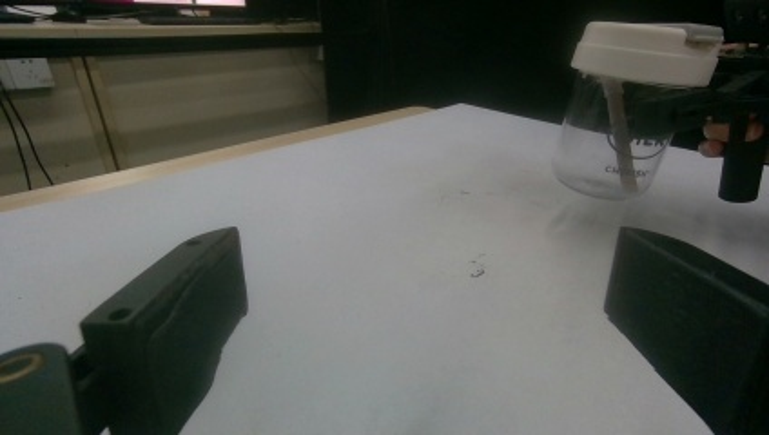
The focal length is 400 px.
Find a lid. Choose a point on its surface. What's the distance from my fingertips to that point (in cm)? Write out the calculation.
Where the fingertips would meet: at (418, 244), depth ≈ 11.4 cm
Lid: at (644, 53), depth ≈ 23.3 cm
Forward = object depth - fingertip depth = 23.3 - 11.4 = 11.9 cm
Right of the fingertips ≈ 14.6 cm
Down from the fingertips ≈ -10.6 cm
Distance = √(forward² + right² + down²) = √(11.9² + 14.6² + (-10.6)²) = 21.6 cm
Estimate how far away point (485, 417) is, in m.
0.172
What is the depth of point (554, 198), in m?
0.377
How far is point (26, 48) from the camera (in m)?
1.033
